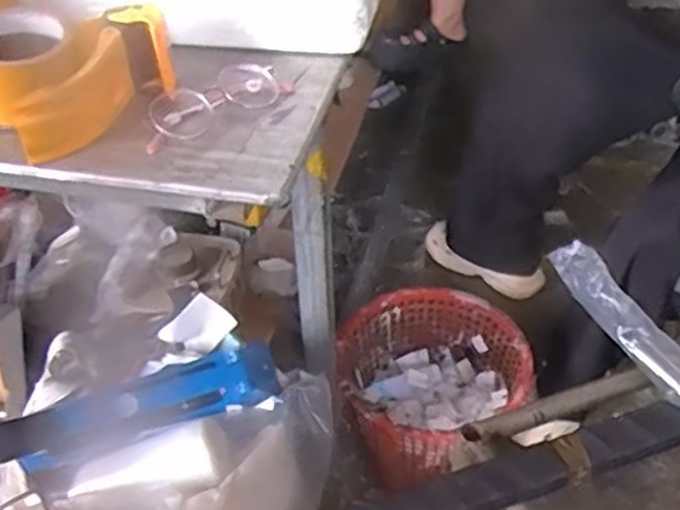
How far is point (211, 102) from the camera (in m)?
0.611
